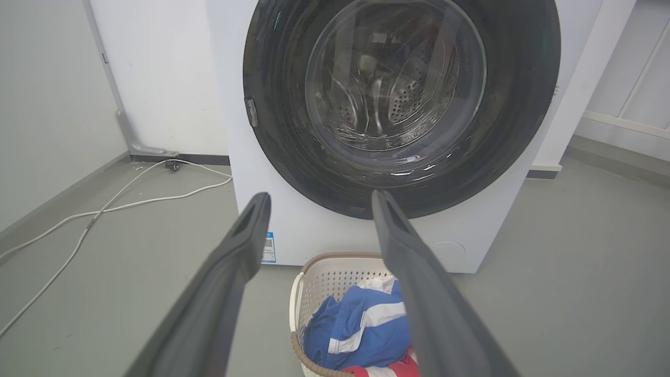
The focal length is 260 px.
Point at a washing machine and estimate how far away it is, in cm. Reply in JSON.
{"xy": [389, 93], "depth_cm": 47.9}
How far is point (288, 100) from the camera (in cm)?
43.7
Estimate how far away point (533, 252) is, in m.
0.787
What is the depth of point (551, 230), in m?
0.874
